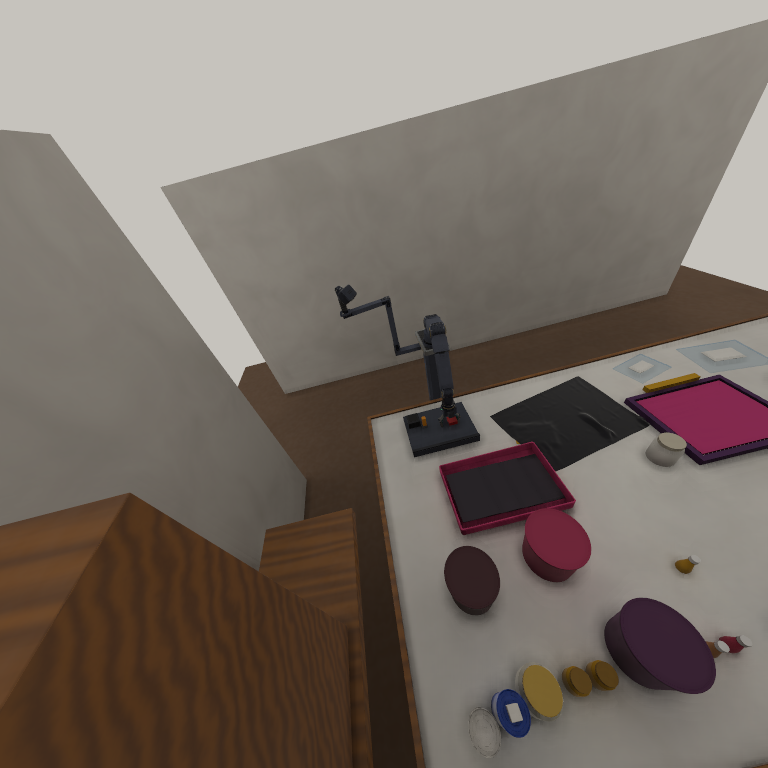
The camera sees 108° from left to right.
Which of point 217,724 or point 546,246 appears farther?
point 546,246

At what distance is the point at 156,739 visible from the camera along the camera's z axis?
11.72 inches

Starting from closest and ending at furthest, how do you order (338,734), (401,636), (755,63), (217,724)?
1. (217,724)
2. (338,734)
3. (401,636)
4. (755,63)

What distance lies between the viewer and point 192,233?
215.8cm

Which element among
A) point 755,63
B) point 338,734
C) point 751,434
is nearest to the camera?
point 338,734

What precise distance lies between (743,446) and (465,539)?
1.184 metres

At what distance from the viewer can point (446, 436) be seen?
143.5 centimetres

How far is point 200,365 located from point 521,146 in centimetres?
272.9

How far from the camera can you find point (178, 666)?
341 mm

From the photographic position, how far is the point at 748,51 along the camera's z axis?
1.978 m

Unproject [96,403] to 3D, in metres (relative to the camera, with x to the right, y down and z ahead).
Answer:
(-0.868, 0.059, 0.834)

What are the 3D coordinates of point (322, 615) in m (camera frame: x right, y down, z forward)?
(-0.170, 0.641, 0.764)

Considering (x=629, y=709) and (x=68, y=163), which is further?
(x=68, y=163)

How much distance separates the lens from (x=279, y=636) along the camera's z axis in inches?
21.75

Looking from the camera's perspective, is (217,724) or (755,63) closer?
(217,724)

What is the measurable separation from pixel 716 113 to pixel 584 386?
2.701m

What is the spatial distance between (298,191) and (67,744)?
8.503 feet

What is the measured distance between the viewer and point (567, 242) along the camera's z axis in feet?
8.683

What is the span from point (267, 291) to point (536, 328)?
9.629 feet

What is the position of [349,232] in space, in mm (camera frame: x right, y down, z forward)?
(-289, -1271, 2317)

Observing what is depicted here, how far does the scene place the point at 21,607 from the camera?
10.14 inches

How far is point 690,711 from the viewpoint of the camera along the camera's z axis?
0.705 meters

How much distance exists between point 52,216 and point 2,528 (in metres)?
1.022
